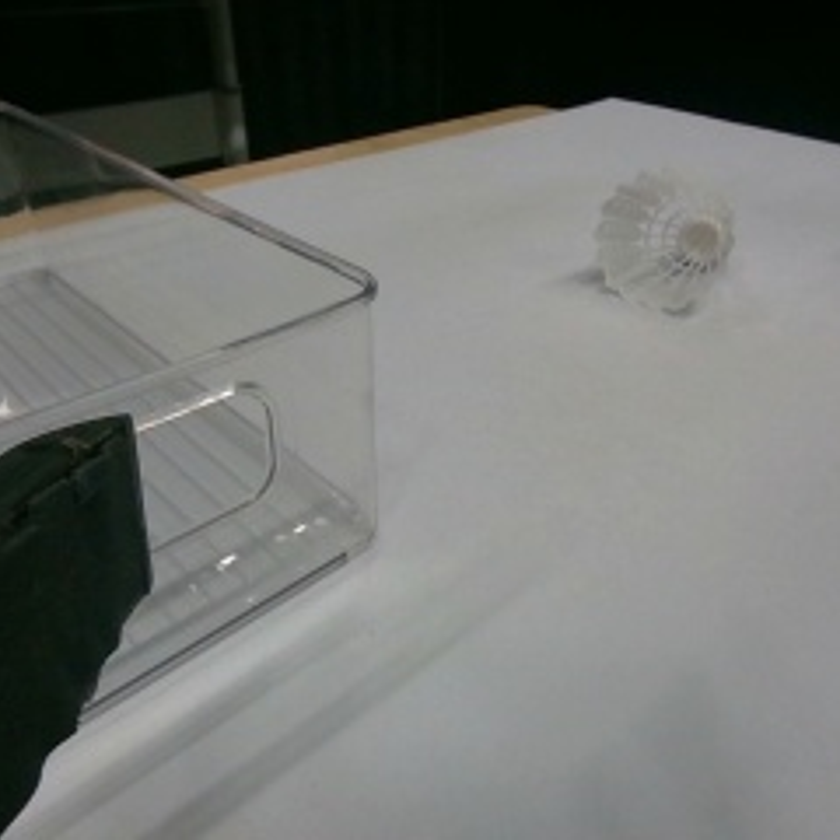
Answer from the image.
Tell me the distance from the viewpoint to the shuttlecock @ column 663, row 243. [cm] 35.0cm
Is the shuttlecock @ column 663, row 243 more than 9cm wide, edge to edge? nope
